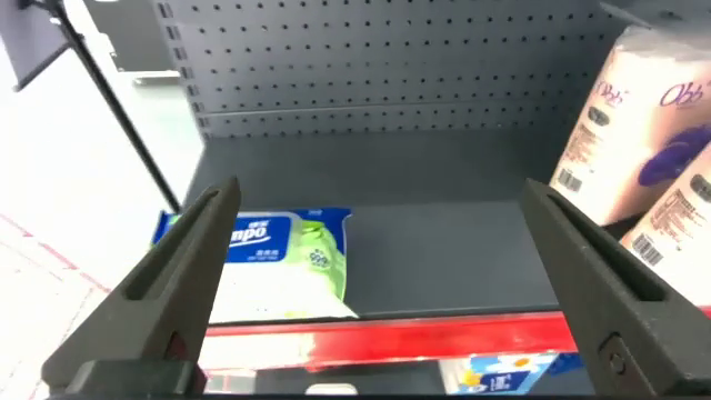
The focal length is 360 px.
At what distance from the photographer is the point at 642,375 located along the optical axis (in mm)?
68

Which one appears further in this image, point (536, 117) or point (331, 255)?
point (536, 117)

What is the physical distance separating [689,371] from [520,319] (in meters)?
0.309

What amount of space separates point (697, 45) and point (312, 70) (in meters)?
0.398

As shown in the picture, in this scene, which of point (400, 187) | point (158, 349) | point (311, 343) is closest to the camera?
point (158, 349)

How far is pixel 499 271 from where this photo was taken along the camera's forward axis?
39.1cm

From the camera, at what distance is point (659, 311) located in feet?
0.235

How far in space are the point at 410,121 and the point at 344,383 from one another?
1.486 feet

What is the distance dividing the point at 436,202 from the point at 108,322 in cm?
42.4

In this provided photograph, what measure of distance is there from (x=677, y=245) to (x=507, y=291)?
0.145 metres

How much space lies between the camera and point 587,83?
0.527 m

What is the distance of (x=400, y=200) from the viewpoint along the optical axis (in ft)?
1.531

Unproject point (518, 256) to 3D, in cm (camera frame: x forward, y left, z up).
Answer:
(40.4, -18.5, -5.7)

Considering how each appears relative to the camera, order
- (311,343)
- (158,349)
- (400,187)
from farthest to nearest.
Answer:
(400,187) > (311,343) > (158,349)

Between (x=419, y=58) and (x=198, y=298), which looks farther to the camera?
(x=419, y=58)

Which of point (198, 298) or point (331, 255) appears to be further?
point (331, 255)

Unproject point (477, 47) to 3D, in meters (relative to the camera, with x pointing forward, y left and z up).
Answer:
(0.489, -0.169, 0.216)

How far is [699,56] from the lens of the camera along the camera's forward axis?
0.279 m

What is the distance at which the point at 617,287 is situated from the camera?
78mm

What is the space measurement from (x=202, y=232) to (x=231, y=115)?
1.575 feet

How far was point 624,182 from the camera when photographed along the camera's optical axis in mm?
351

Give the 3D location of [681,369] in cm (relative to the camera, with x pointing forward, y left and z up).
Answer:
(6.1, -5.6, -2.8)

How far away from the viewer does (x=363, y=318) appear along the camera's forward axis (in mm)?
351
